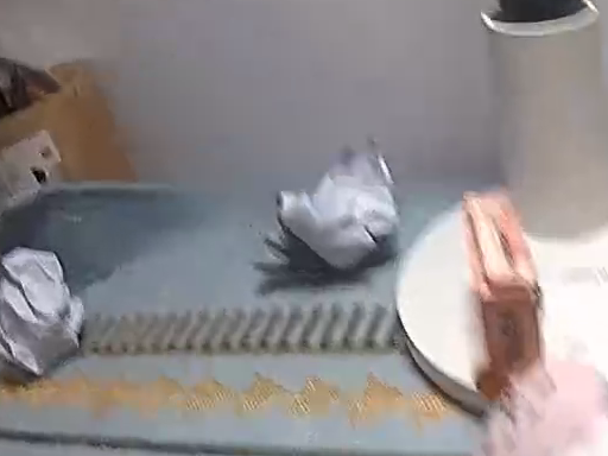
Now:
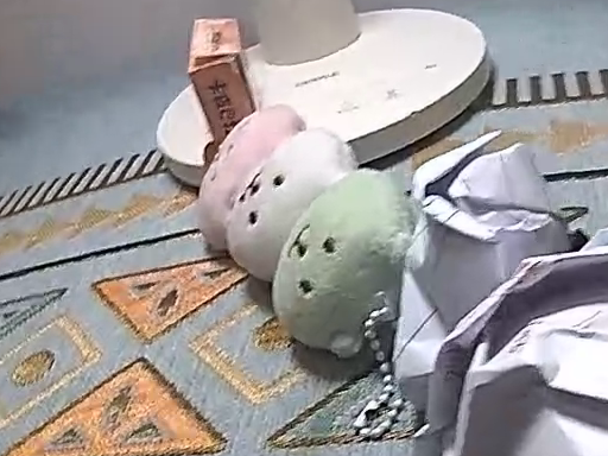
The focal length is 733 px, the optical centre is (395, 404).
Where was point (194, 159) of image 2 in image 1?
[458, 374]
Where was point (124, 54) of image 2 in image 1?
[329, 156]
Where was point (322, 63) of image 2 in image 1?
[585, 248]
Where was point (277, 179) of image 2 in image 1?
out of view
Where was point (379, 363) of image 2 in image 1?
out of view
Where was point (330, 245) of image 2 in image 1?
out of view
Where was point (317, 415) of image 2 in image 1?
out of view
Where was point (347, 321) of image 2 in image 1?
out of view
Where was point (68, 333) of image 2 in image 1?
out of view
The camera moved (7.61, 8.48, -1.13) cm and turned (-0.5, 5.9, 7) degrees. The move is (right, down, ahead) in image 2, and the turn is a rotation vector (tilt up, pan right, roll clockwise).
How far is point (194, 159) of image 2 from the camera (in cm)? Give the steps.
Same point in image 1: (458, 374)
Lens distortion: too large to triangulate
Depth ≈ 28.3 cm
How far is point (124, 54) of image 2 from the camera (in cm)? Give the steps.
Same point in image 1: (329, 156)
Lens distortion: too large to triangulate
Depth ≈ 40.0 cm
